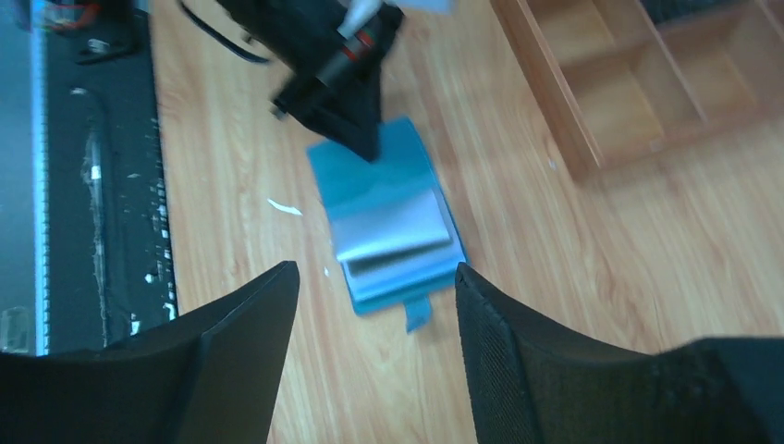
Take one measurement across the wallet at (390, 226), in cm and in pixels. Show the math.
True span ≈ 14.5 cm
Endpoints: (368, 163), (424, 324)
Span in pixels = √((424 − 368)² + (324 − 163)²) = 170 px
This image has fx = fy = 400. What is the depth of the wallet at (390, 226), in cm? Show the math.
Distance from the camera = focal length × true span / span in pixels = 400 × 14.5 / 170 = 34.1 cm
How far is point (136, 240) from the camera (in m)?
0.370
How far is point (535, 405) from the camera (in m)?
0.062
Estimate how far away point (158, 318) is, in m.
0.351
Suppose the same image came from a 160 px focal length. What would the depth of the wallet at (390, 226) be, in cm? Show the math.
Distance from the camera = focal length × true span / span in pixels = 160 × 14.5 / 170 = 13.6 cm
